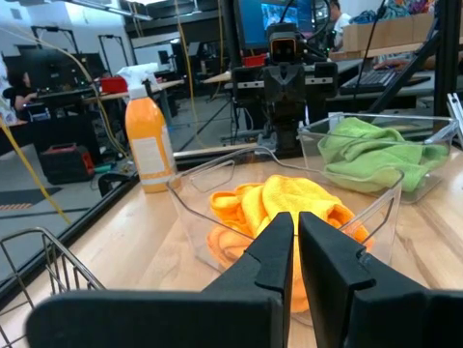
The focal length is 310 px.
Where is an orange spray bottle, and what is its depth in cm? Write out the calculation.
Pixel: (145, 124)
Edge pixels: (136, 66), (158, 191)
Span in the image = √((158 − 136)² + (191 − 66)²) = 127 px
Real span ≈ 25.8 cm
Depth = focal length × real span / span in the image = 310 × 25.8 / 127 = 63.0 cm
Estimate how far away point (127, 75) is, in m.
0.61
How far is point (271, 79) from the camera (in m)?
0.53
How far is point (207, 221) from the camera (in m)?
0.39
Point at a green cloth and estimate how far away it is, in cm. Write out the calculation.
Pixel: (366, 151)
Edge pixels: (319, 143), (424, 174)
Span in the image = √((424 − 319)² + (174 − 143)²) = 109 px
Real span ≈ 18.6 cm
Depth = focal length × real span / span in the image = 310 × 18.6 / 109 = 52.9 cm
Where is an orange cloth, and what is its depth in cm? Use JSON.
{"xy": [246, 208], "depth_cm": 35.4}
